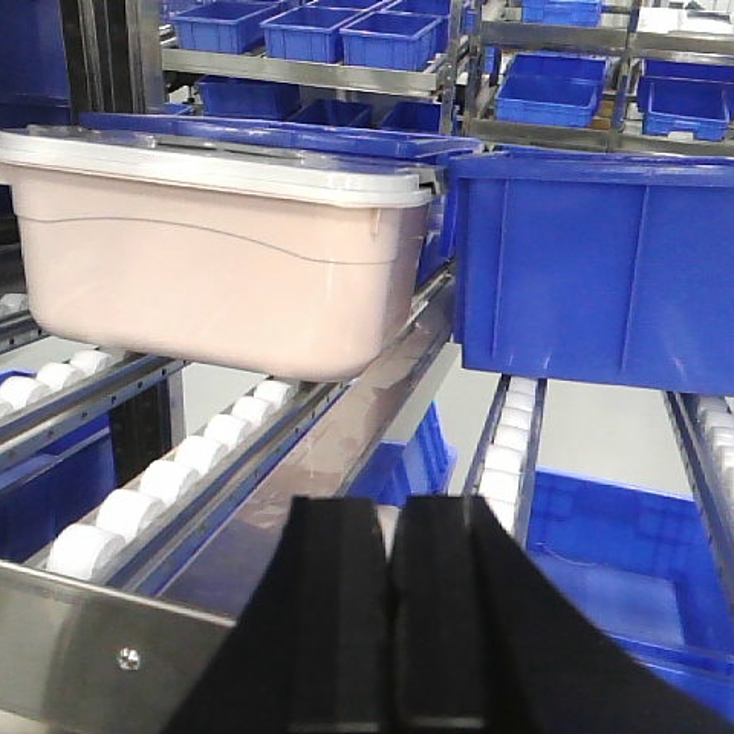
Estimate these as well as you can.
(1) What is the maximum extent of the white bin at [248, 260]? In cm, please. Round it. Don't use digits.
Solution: Twenty-nine centimetres.
